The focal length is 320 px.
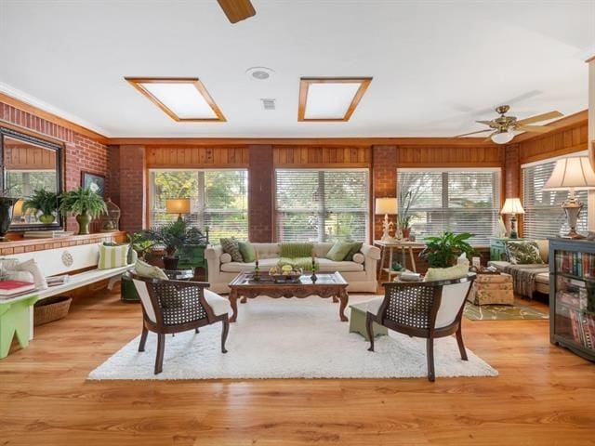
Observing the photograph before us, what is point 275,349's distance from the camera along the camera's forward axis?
2902 millimetres

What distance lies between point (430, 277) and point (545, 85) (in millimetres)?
3004

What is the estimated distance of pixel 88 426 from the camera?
1939 mm

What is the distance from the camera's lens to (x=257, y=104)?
14.4 feet

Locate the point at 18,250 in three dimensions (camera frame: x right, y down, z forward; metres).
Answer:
(-3.20, 0.31, 3.66)

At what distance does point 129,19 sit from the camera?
249 centimetres

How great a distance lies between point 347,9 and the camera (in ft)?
7.88

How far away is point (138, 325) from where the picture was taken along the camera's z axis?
3652 mm

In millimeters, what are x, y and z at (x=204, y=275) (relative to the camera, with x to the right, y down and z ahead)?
(-1750, 984, 5988)

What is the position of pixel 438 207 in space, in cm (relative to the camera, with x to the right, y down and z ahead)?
(282, -31, 639)

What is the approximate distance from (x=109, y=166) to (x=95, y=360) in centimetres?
453

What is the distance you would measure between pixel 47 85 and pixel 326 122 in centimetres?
369

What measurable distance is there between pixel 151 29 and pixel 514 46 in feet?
10.4

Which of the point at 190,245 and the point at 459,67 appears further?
the point at 190,245

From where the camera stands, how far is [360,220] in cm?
642

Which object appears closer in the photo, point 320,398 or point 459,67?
point 320,398

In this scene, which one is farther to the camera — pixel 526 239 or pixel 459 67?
pixel 526 239

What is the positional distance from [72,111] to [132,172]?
5.23 ft

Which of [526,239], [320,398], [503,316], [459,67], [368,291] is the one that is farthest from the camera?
[526,239]

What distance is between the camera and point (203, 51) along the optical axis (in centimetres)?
300

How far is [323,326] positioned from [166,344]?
5.25 ft

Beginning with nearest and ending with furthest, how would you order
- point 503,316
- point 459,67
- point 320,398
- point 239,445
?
point 239,445
point 320,398
point 459,67
point 503,316

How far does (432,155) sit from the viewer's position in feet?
20.6
